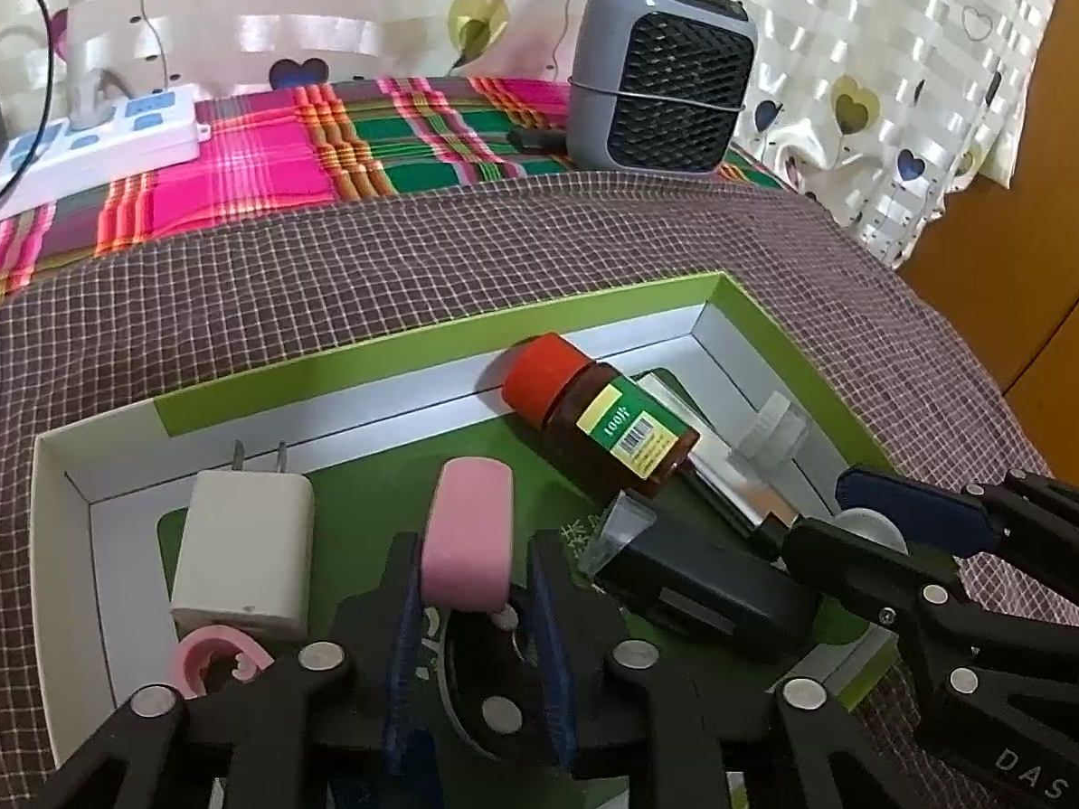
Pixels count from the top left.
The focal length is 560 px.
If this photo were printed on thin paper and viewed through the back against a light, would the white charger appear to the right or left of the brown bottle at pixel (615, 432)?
right
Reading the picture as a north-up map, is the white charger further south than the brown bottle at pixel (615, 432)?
yes
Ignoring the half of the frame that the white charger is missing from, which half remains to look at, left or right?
left
